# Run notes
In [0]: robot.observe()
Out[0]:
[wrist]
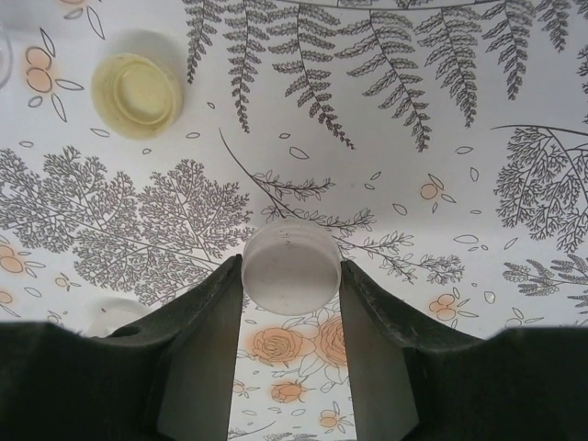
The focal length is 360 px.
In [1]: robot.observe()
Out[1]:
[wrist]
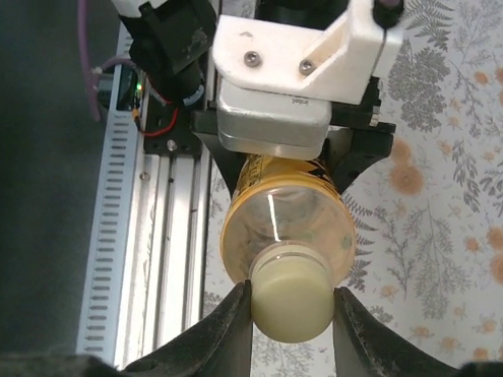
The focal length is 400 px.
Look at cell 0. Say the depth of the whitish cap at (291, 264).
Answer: 0.134 m.
